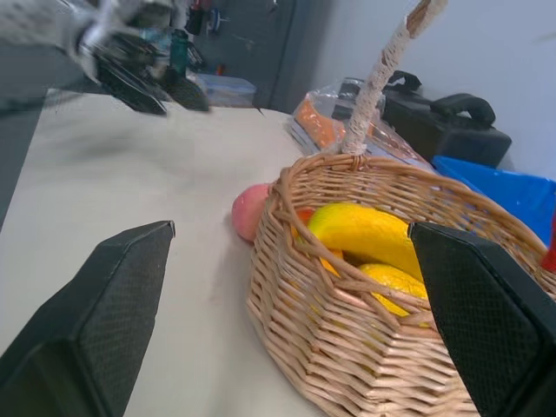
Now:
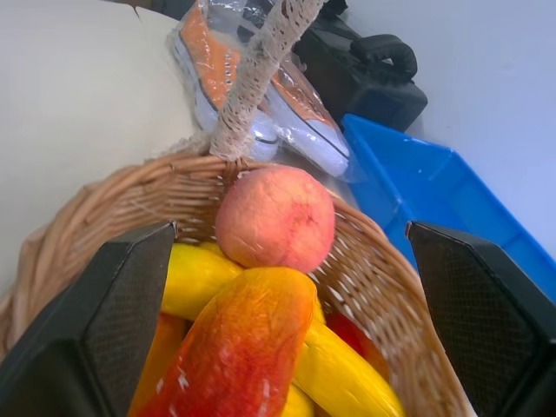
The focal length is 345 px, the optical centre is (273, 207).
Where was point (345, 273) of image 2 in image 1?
hidden
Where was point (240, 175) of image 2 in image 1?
[361, 169]
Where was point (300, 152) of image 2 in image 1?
hidden
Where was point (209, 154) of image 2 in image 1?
[342, 153]
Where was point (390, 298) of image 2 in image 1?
hidden
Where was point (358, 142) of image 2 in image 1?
[451, 175]
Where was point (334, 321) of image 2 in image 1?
hidden
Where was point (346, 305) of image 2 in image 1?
hidden
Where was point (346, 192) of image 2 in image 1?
hidden
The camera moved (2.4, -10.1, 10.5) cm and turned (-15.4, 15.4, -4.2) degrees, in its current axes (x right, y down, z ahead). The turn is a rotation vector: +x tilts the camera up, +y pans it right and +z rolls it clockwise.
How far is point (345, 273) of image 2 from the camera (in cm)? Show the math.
Match in image 1: hidden, so can't triangulate
Estimated depth ~ 24.1 cm
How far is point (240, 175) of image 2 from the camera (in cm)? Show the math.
Match in image 1: (361, 169)
Lens distortion: small
Without the rotation = (361, 169) rotated by (15.4, -15.4, 4.2) degrees = (275, 76)
Parallax in y = 76 - 175 = -99 px
Pixels from centre = 76 - 207 = -131 px
Depth = (focal length * move down - pixels from centre * move ahead) / parallax = (345 * (-10.1) - (-131) * 10.5) / (-99) = (-3484.5 - (-1375.5)) / (-99) = -2109 / (-99) = 21.3 cm
